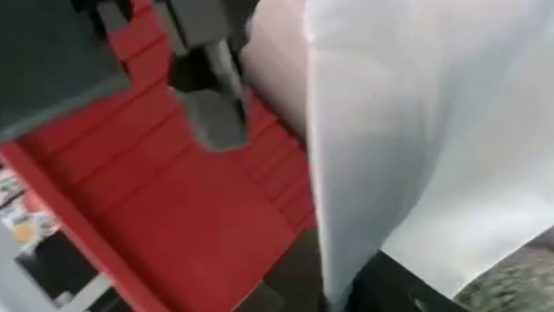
> Who's farther from the camera here, the spot at pixel <155, 299> or the spot at pixel <260, 31>?
The spot at pixel <260, 31>.
> Compute the depth of the spot at pixel <258, 33> in camera coordinates.
39.3 centimetres.
> What's the depth to the spot at pixel <240, 285>?
35.0 centimetres.
